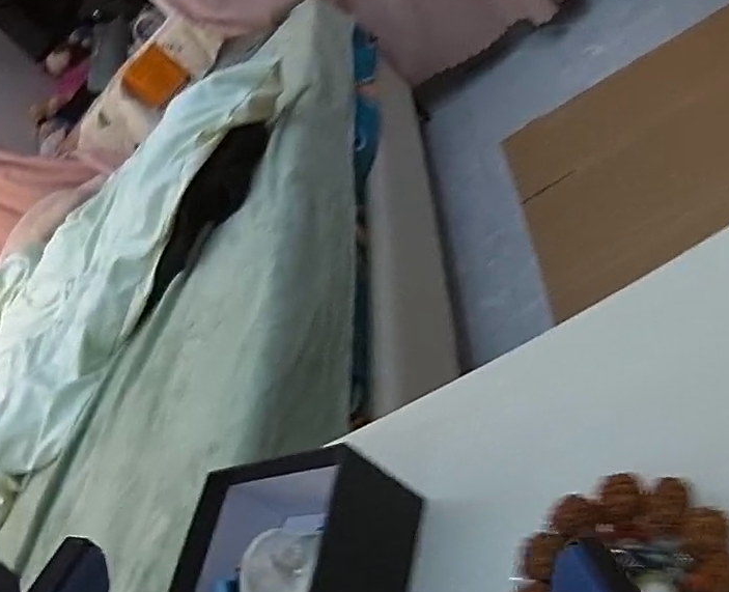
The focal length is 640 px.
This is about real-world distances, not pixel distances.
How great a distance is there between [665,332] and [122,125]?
1801 millimetres

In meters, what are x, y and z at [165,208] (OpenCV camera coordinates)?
(-0.248, -0.113, 0.774)

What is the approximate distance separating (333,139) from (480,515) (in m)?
0.73

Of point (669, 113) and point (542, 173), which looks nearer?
point (669, 113)

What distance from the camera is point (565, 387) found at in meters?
0.27

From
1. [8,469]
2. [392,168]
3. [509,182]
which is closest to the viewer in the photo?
[8,469]

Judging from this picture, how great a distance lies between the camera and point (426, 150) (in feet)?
5.03

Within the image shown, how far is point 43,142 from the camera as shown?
2.04 meters

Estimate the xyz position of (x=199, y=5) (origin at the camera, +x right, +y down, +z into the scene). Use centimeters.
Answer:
(-36.1, -67.2, 132.0)

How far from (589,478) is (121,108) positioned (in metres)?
1.78

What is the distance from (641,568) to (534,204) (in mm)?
989

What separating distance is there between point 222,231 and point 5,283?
2.828 feet

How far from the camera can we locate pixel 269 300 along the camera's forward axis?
1.905 feet

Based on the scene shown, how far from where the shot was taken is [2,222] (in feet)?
6.22

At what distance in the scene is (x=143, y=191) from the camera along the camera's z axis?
2.654ft

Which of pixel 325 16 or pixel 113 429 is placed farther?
pixel 325 16

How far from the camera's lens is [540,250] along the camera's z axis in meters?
1.03

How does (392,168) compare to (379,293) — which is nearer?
(379,293)

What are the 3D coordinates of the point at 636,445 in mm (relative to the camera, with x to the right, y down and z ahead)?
(107, 56, 229)

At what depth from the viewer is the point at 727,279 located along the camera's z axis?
0.24 metres

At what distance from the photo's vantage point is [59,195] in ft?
5.59

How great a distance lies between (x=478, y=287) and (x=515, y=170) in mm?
285

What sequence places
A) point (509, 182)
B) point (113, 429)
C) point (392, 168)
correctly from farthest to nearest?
point (509, 182)
point (392, 168)
point (113, 429)
